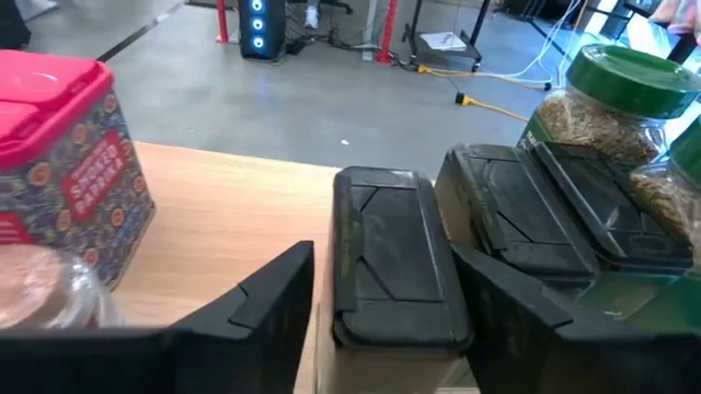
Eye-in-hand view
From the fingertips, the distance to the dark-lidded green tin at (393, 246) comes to 2 centimeters.
